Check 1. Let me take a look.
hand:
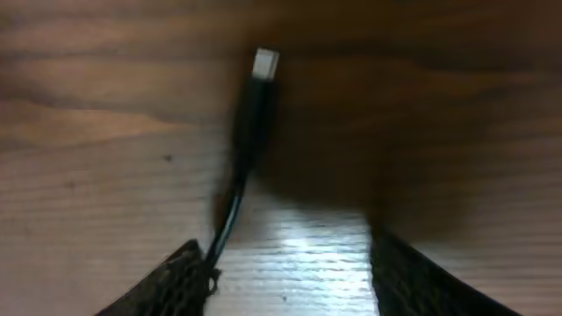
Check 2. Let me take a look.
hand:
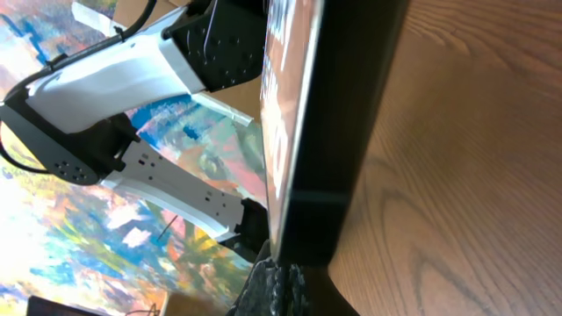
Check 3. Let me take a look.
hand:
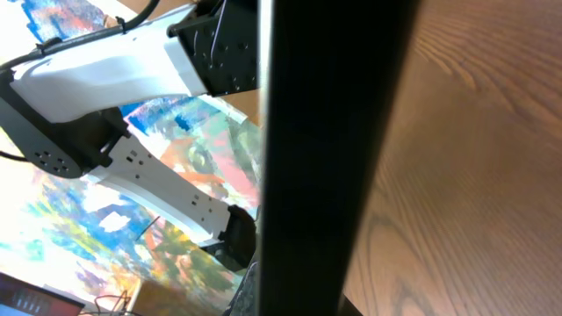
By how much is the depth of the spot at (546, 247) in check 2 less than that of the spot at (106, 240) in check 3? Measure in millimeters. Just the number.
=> 1108
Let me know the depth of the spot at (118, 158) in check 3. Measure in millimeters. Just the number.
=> 346
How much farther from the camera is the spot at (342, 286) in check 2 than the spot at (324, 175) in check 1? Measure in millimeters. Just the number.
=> 320
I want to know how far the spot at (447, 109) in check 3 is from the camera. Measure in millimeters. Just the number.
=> 406
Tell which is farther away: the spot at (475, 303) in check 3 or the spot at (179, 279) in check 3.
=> spot at (179, 279) in check 3
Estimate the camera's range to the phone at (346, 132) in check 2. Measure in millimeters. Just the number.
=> 53
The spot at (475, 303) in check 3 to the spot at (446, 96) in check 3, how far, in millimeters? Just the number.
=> 285
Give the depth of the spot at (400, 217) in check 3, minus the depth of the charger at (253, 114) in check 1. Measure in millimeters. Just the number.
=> 286
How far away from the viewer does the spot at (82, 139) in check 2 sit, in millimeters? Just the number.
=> 326
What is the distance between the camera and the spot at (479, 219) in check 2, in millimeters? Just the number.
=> 284
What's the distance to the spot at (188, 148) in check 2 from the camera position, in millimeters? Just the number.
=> 1049
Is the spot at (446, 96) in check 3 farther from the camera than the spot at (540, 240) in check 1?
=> yes
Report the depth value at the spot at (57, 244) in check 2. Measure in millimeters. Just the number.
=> 1298
